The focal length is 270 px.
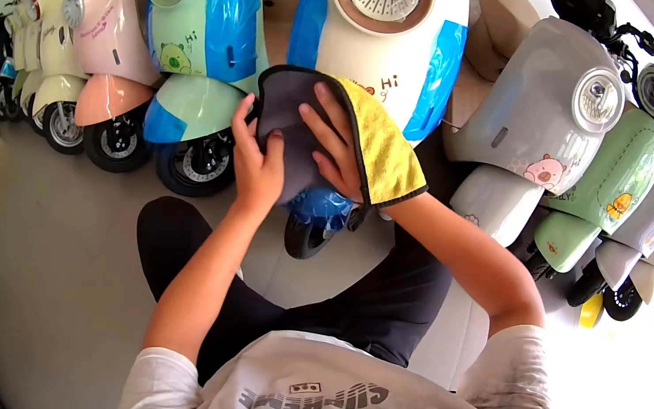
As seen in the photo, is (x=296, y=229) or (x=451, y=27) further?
(x=296, y=229)

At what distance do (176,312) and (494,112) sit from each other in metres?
0.765

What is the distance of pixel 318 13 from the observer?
42.7cm

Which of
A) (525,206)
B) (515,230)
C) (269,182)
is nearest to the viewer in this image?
(269,182)

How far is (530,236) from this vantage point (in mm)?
878

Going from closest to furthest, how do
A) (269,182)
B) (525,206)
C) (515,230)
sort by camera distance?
(269,182) → (525,206) → (515,230)

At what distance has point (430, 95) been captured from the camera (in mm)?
492

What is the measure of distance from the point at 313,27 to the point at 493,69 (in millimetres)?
764

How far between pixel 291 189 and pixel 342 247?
581 millimetres

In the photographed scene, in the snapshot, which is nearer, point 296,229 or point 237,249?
point 237,249

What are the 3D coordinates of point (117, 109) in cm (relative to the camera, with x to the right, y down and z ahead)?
(-90.0, -41.0, 86.1)

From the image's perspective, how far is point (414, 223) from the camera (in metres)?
0.341

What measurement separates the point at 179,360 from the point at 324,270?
28.43 inches

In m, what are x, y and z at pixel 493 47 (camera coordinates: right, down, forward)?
(0.622, -0.577, 0.742)

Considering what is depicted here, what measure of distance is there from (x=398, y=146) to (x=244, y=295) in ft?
1.330

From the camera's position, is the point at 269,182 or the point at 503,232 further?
the point at 503,232

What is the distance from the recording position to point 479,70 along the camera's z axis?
2.734ft

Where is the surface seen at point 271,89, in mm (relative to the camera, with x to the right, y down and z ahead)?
(-68, -141, 310)

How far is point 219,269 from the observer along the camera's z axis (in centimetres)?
34.8

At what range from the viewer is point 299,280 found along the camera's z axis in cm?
96.2

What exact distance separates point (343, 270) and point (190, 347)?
2.351 feet

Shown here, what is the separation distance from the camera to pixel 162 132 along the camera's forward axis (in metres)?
0.713

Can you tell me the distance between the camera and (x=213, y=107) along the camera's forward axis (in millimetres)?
742
